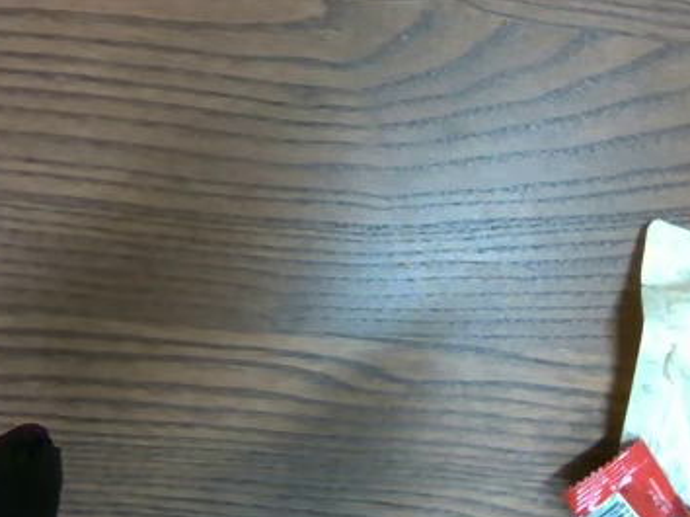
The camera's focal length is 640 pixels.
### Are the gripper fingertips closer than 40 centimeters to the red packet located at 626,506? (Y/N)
Y.

